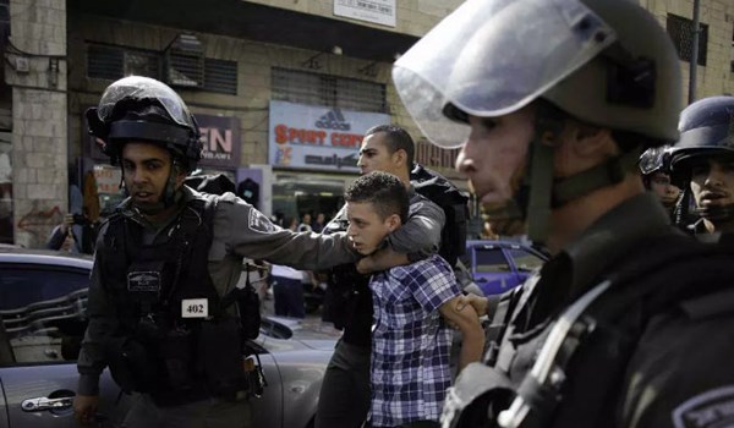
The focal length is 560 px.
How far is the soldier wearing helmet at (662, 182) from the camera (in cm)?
263.9
